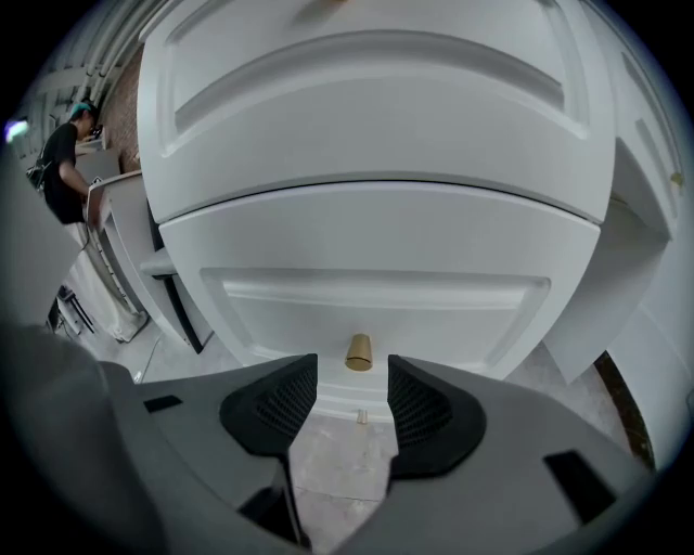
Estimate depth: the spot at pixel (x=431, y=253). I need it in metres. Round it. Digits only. 0.08
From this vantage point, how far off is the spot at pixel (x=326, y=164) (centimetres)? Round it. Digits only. 7
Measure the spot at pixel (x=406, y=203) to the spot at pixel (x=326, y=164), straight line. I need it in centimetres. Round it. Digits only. 4
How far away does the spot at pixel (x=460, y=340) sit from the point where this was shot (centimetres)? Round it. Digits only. 12
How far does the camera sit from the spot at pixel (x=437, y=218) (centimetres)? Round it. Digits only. 7
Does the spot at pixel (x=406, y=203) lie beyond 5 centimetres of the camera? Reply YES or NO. YES
